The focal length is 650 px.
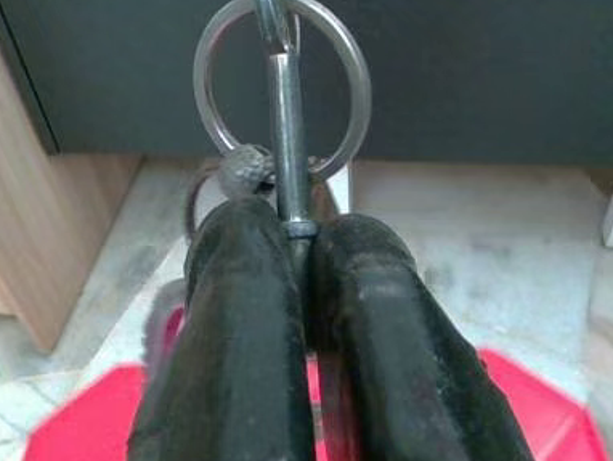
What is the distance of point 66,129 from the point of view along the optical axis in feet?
2.597

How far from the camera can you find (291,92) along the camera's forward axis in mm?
102

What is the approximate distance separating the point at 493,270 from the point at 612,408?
0.232m

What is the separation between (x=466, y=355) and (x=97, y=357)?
0.867 m

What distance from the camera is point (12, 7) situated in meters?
0.671

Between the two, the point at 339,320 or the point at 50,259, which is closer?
the point at 339,320

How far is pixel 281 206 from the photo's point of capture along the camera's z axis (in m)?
0.098

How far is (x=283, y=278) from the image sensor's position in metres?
0.071

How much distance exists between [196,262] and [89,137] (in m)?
0.773

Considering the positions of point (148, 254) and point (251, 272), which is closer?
point (251, 272)

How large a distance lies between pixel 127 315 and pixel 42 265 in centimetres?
14.1

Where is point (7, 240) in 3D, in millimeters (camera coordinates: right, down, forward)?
(-359, 11, 754)

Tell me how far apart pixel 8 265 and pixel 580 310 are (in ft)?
2.394

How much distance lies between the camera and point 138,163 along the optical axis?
43.42 inches

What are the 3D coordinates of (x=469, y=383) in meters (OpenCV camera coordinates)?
(0.015, 0.014, 0.062)

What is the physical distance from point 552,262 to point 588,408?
0.223 m

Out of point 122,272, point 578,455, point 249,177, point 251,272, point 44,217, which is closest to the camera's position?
point 251,272

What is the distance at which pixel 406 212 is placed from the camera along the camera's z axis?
100.9 cm

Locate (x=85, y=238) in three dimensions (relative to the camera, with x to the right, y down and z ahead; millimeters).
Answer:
(-328, 11, 937)

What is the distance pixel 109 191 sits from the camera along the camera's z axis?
1.000 metres

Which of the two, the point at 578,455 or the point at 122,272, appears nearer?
the point at 578,455

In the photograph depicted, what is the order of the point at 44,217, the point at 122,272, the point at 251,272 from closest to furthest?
the point at 251,272
the point at 44,217
the point at 122,272

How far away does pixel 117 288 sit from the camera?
3.103 feet
